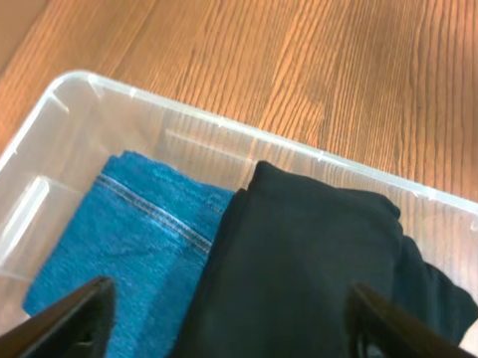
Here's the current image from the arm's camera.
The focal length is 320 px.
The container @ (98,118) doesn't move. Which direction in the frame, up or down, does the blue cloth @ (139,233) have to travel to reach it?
Up.

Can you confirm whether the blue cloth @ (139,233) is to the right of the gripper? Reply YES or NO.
NO.

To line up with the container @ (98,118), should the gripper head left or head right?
Left.

